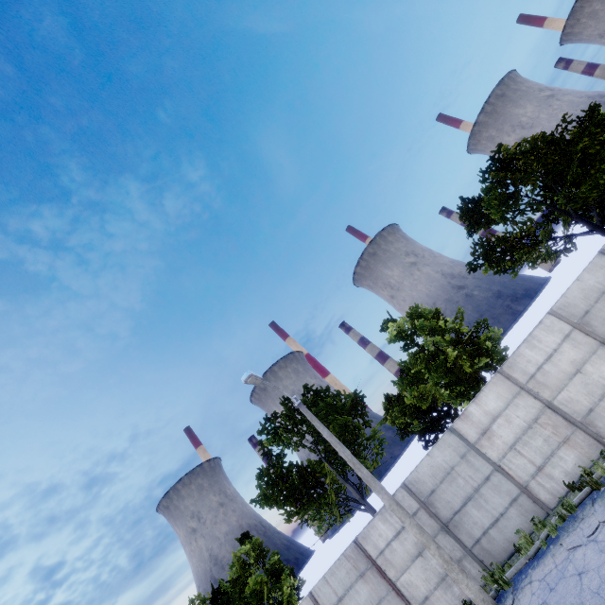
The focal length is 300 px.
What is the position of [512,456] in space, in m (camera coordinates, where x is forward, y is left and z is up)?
(10.80, -7.51, -5.48)

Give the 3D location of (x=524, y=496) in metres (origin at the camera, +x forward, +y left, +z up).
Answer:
(10.41, -7.63, -6.69)

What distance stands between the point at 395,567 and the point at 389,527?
1261 mm

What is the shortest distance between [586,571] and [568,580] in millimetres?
559

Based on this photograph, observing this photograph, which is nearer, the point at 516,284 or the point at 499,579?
the point at 499,579

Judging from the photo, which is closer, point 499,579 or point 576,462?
point 499,579

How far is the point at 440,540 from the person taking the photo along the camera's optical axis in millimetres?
10945

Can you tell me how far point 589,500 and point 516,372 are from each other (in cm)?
404

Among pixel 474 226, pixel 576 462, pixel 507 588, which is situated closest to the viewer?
pixel 507 588

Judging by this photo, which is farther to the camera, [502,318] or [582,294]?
[502,318]

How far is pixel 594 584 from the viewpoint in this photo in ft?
22.7

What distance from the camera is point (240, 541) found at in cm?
1897

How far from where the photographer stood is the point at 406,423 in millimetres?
16453

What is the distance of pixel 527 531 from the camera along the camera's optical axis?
1016 centimetres

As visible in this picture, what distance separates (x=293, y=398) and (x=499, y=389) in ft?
26.3

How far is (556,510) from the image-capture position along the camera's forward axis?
992cm

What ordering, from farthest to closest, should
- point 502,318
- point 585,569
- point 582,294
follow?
point 502,318, point 582,294, point 585,569

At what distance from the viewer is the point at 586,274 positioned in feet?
37.1

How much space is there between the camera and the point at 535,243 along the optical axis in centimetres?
1571

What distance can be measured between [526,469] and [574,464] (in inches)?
56.1

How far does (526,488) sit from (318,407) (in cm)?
912

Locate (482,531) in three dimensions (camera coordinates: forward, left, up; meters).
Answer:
(10.59, -6.31, -8.03)

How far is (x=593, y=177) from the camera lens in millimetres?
13250
